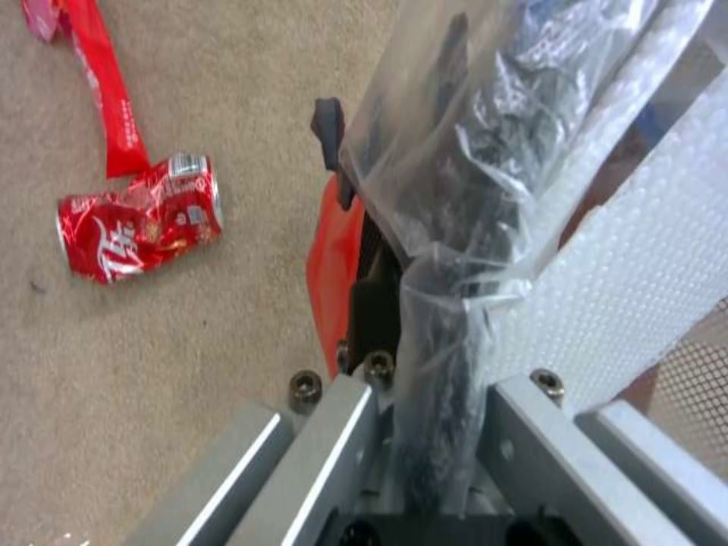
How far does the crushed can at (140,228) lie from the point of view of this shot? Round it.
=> Roughly 32 cm.
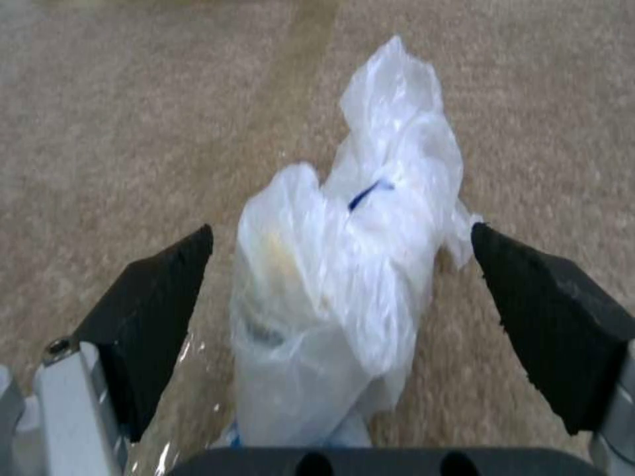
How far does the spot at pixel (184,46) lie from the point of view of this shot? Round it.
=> Roughly 31 cm.
